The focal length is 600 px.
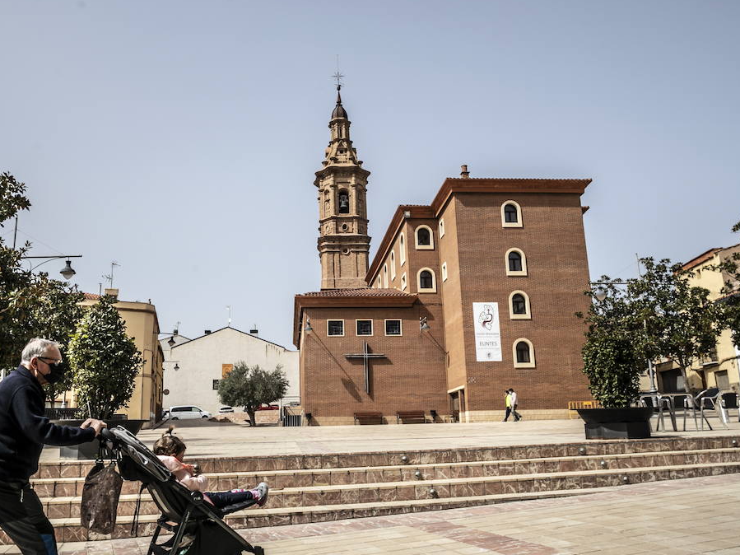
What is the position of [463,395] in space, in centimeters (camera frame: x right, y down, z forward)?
(472, 607, 3121)

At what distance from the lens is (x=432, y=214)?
3758 centimetres

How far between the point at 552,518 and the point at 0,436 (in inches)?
241

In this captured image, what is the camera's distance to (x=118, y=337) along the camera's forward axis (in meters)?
12.4

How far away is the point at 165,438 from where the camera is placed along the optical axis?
14.5ft

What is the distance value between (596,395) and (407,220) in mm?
25199

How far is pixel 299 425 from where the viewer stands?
35.6 m

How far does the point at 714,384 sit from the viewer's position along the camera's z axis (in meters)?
44.2

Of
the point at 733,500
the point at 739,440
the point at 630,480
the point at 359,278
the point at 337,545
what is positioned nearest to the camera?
the point at 337,545

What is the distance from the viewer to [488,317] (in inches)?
1258

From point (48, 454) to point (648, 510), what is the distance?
10373 mm

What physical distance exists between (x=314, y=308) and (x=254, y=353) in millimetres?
28503

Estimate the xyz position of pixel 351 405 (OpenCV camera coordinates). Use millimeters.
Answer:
(-1099, 7088, 33055)

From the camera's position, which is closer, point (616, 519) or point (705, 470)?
point (616, 519)

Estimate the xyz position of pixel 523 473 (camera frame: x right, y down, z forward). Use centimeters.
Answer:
(243, 315, 986)

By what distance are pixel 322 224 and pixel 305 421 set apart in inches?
896

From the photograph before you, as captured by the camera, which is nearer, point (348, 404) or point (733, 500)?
point (733, 500)

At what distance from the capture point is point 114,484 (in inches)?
149

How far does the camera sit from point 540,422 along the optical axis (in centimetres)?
2706

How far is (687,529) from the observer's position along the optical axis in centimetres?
641

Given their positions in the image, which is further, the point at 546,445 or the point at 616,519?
the point at 546,445

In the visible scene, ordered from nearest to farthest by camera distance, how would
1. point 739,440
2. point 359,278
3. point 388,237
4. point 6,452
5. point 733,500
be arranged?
point 6,452 → point 733,500 → point 739,440 → point 388,237 → point 359,278

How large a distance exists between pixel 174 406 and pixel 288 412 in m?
23.1
